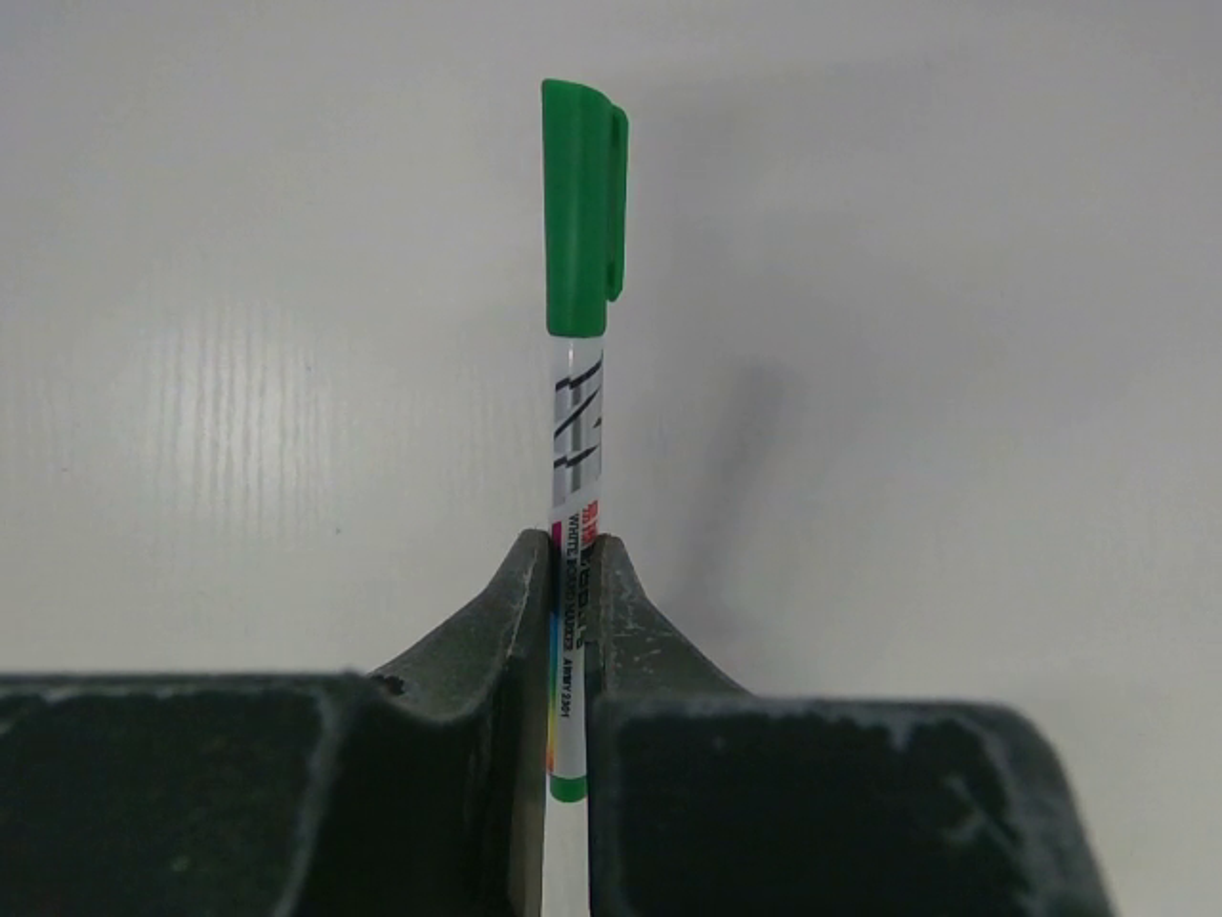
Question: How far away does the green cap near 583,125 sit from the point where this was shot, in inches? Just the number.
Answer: 4.5

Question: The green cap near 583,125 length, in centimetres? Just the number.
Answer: 3.8

